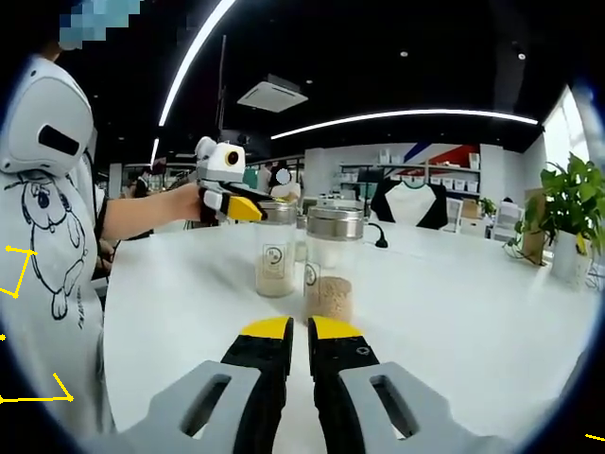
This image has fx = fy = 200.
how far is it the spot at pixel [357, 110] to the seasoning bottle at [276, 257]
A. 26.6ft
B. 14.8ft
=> B.
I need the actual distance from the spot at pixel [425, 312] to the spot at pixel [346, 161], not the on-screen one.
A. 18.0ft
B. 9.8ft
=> A.
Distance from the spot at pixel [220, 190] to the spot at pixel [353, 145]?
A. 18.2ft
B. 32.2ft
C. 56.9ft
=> A.
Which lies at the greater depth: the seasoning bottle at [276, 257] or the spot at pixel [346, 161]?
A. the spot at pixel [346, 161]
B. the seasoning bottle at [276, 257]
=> A.
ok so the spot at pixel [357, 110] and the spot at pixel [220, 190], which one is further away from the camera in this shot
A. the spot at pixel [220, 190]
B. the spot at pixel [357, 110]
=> B.
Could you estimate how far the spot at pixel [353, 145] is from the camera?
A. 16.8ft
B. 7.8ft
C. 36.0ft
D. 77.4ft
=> A.
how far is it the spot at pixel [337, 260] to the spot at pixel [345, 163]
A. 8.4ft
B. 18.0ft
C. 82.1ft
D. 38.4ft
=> B.
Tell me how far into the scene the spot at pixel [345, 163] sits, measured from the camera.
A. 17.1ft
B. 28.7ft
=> A.
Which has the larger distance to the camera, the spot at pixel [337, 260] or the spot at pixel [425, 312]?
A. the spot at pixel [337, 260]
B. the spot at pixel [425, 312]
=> B.
